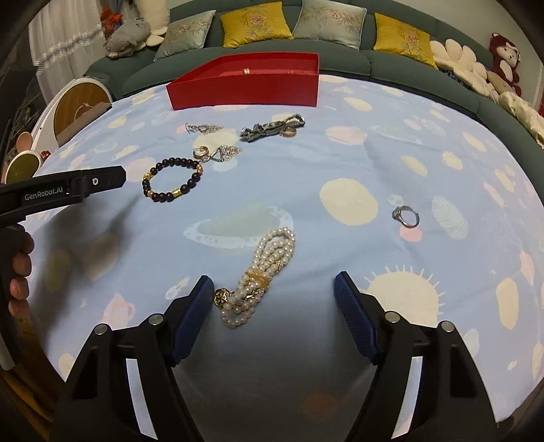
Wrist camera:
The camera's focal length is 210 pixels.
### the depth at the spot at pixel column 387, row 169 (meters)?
0.179 meters

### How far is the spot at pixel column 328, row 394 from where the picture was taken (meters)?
0.080 meters

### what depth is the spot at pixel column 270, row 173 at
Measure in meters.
0.180 meters

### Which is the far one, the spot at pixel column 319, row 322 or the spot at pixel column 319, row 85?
the spot at pixel column 319, row 85

